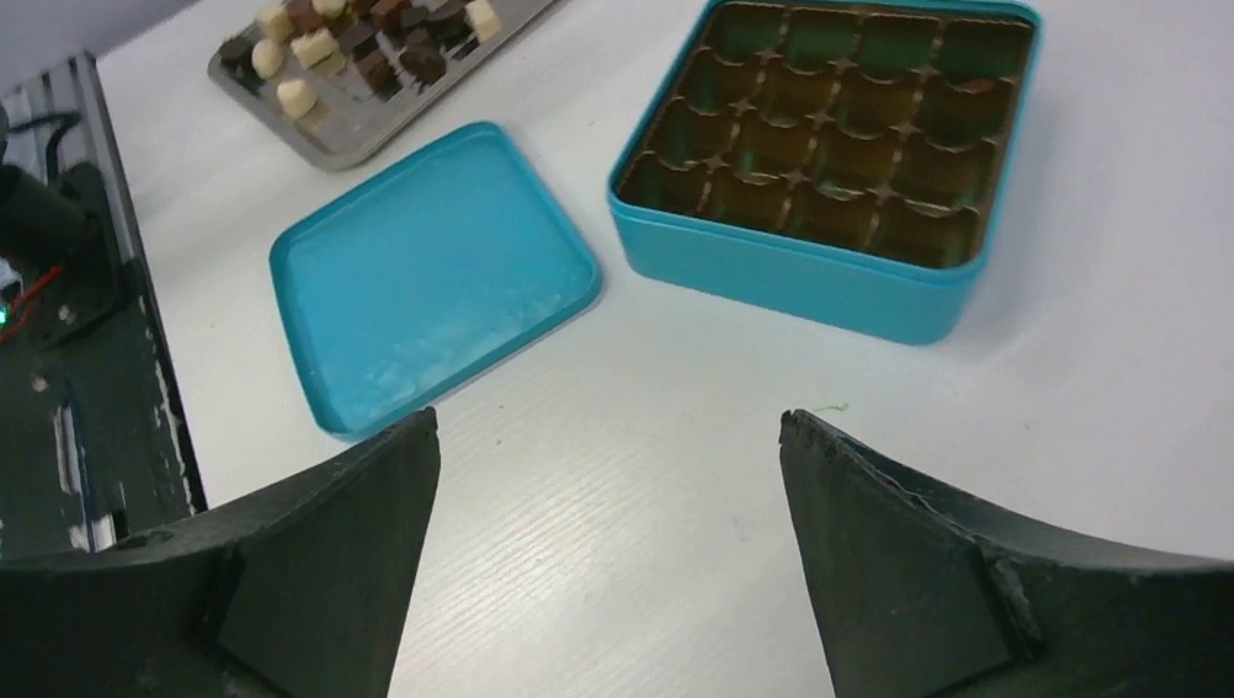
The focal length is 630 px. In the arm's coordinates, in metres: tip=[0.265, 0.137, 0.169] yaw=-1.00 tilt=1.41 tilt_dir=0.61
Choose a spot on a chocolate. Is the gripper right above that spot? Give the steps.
Chocolate: pixel (422, 58)
Going straight down, the gripper lands at: (681, 558)
Offset right in the image: about -0.181 m
Offset up in the image: about 0.377 m
Image right, in the arm's axes = (cos(yaw), sin(yaw)) = (cos(-1.00), sin(-1.00)) = (0.540, -0.841)
Image up, in the arm's axes = (-sin(yaw), cos(yaw)) = (0.841, 0.540)
Move = offset right * image right + offset up * image up = -0.181 * (0.540, -0.841) + 0.377 * (0.841, 0.540) = (0.219, 0.356) m
Goal = tip + move = (0.265, 0.137) + (0.219, 0.356) = (0.484, 0.493) m
Distance to move = sqrt(0.219^2 + 0.356^2) = 0.418 m
Lined up (within 0.02 m)? 0.418 >= 0.02, so no
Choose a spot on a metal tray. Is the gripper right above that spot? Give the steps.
Metal tray: pixel (336, 138)
Going straight down, the gripper lands at: (681, 558)
Offset right in the image: about -0.256 m
Offset up in the image: about 0.329 m
Image right, in the arm's axes = (cos(yaw), sin(yaw)) = (cos(-1.00), sin(-1.00)) = (0.540, -0.841)
Image up, in the arm's axes = (-sin(yaw), cos(yaw)) = (0.841, 0.540)
Move = offset right * image right + offset up * image up = -0.256 * (0.540, -0.841) + 0.329 * (0.841, 0.540) = (0.138, 0.393) m
Goal = tip + move = (0.265, 0.137) + (0.138, 0.393) = (0.403, 0.530) m
Distance to move = sqrt(0.138^2 + 0.393^2) = 0.417 m
Lined up (within 0.02 m)? 0.417 >= 0.02, so no
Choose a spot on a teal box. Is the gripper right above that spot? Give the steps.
Teal box: pixel (815, 156)
Going straight down, the gripper lands at: (681, 558)
Offset right in the image: about 0.085 m
Offset up in the image: about 0.195 m
Image right, in the arm's axes = (cos(yaw), sin(yaw)) = (cos(-1.00), sin(-1.00)) = (0.540, -0.841)
Image up, in the arm's axes = (-sin(yaw), cos(yaw)) = (0.841, 0.540)
Move = offset right * image right + offset up * image up = 0.085 * (0.540, -0.841) + 0.195 * (0.841, 0.540) = (0.210, 0.034) m
Goal = tip + move = (0.265, 0.137) + (0.210, 0.034) = (0.475, 0.171) m
Distance to move = sqrt(0.210^2 + 0.034^2) = 0.213 m
Lined up (within 0.02 m)? 0.213 >= 0.02, so no
